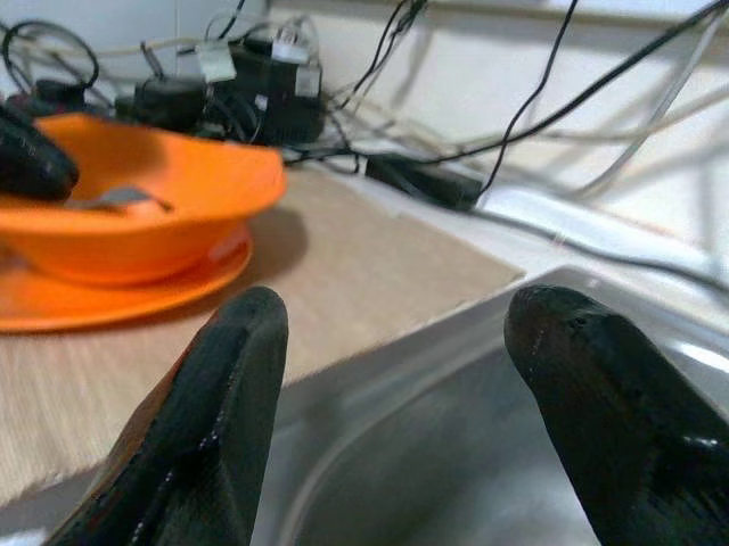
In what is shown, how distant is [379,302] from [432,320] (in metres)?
0.035

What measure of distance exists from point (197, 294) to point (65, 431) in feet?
0.283

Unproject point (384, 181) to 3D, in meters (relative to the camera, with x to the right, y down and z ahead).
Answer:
(0.023, -0.102, 0.546)

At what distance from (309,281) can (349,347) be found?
7.1cm

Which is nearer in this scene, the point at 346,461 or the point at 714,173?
the point at 346,461

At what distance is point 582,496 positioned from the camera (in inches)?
2.98

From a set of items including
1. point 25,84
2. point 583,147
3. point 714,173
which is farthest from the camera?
point 25,84

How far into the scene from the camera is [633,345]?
0.069 m

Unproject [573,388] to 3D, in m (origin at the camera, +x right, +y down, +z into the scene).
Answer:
(0.035, 0.020, 0.076)

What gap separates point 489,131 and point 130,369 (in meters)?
0.440

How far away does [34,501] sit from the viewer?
0.435 feet

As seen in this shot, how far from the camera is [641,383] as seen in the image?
0.063 metres

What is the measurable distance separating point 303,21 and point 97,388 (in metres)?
0.680

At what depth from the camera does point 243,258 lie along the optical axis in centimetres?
27.3

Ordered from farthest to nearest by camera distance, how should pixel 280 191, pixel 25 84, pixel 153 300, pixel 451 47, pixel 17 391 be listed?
pixel 25 84, pixel 451 47, pixel 280 191, pixel 153 300, pixel 17 391

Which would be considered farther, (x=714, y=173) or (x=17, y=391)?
(x=714, y=173)

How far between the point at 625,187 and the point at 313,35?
50.2 cm

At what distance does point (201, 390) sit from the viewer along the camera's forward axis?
6.3 cm

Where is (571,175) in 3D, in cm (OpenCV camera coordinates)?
(20.9, -9.2, 46.1)

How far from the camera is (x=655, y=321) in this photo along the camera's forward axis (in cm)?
33.7

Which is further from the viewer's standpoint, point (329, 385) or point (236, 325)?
point (329, 385)

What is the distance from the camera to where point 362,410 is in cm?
20.1

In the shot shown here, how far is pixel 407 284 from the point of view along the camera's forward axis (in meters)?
0.320
